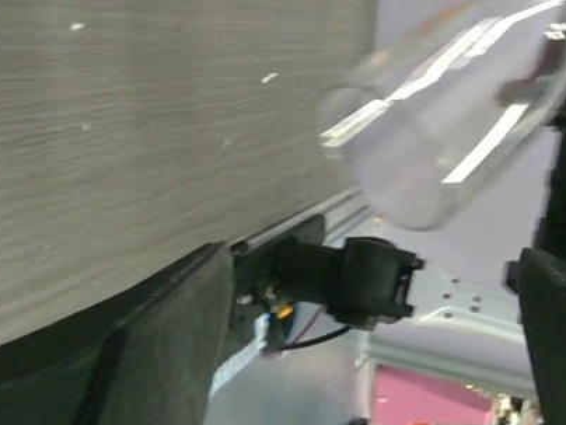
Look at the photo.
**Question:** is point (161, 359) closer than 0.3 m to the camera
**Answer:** yes

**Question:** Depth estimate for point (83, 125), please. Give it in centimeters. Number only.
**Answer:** 40.5

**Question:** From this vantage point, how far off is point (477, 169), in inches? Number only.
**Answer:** 6.8

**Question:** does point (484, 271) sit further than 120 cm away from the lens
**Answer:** no

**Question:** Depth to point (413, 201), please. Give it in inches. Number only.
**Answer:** 7.0

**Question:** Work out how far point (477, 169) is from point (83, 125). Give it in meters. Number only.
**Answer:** 0.297

